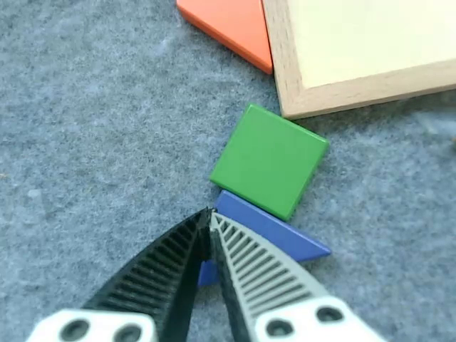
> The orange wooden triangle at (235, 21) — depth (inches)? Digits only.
5.2
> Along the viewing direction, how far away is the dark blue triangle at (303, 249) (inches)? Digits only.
4.8
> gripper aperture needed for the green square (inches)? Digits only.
1.4
